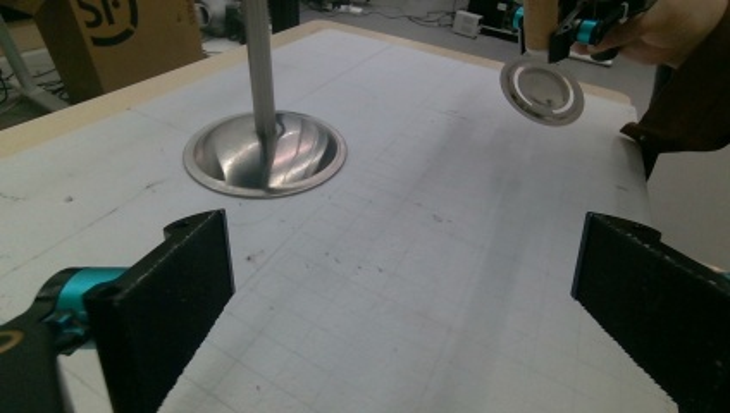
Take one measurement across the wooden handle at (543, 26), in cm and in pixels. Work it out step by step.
True size ≈ 2.1 cm
Opposite edges: (524, 26), (556, 26)
Apparent size = 556 - 524 = 32 px
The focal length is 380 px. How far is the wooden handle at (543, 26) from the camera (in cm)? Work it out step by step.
Depth = focal length * true size / apparent size = 380 * 2.1 / 32 = 24.9 cm
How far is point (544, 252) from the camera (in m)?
0.285
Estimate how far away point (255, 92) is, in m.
0.313
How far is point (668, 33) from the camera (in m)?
0.307
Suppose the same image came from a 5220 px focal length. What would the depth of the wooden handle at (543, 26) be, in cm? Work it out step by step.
Depth = focal length * true size / apparent size = 5220 * 2.1 / 32 = 342.6 cm
